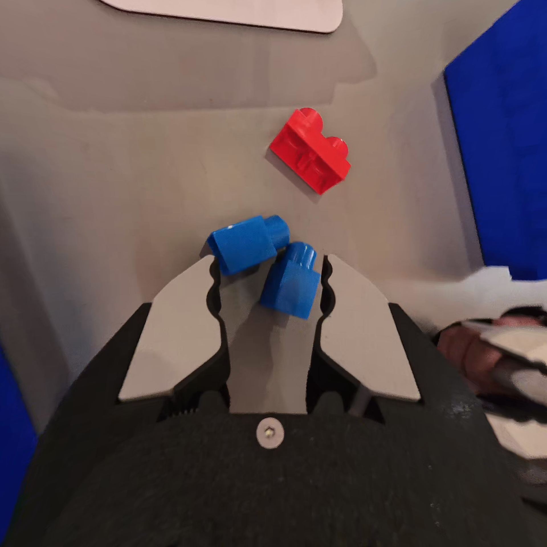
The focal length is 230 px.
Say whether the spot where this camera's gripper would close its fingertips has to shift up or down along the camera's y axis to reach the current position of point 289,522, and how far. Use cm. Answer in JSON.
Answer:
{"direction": "down", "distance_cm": 5.1}

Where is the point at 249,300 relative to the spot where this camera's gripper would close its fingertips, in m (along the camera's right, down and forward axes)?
(-0.018, 0.033, 0.048)

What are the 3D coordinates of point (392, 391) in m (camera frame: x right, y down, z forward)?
(0.031, 0.031, 0.061)

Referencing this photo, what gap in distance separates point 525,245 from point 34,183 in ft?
1.51

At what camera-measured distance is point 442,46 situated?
0.29 m

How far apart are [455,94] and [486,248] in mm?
199

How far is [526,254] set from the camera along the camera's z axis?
27.2 centimetres

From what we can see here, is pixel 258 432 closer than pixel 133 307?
Yes

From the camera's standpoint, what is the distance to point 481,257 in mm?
317

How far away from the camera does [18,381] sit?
13.6cm

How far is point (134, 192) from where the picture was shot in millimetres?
160

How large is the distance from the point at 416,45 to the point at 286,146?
0.24 meters

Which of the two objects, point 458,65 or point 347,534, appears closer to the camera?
point 347,534

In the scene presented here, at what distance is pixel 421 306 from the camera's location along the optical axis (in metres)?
0.27

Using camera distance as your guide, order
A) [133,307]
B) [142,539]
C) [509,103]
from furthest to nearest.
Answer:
[509,103]
[133,307]
[142,539]

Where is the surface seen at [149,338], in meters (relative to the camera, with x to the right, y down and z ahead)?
(-0.041, 0.021, 0.075)

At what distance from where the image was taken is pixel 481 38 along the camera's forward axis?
0.25 m

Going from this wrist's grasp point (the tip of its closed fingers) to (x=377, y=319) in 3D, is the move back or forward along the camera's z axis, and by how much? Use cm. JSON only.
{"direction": "back", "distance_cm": 6.0}

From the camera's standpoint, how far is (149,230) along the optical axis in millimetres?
164

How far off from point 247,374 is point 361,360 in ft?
0.47

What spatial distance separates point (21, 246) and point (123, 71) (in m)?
0.13

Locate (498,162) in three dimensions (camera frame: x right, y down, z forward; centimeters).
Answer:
(26.4, -13.0, 26.9)

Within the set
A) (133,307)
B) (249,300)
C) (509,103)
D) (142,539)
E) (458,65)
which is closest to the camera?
(142,539)

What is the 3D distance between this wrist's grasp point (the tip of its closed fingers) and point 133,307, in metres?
0.10

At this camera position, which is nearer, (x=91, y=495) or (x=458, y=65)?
(x=91, y=495)

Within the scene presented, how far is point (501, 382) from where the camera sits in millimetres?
192

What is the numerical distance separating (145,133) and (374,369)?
0.20 metres
